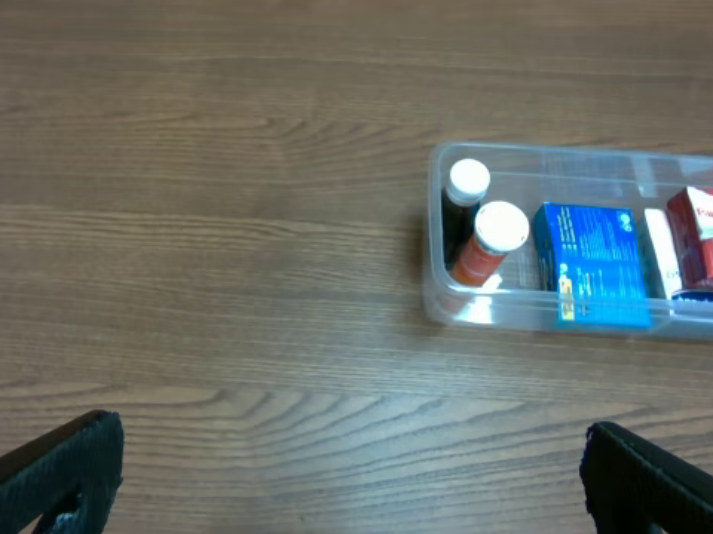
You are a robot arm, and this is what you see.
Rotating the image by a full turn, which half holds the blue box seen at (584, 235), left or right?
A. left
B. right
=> B. right
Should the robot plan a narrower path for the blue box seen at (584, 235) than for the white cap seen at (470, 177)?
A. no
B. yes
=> A. no
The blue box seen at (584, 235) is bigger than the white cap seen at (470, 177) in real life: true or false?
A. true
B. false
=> A. true
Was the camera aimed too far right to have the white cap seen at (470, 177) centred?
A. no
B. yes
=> A. no
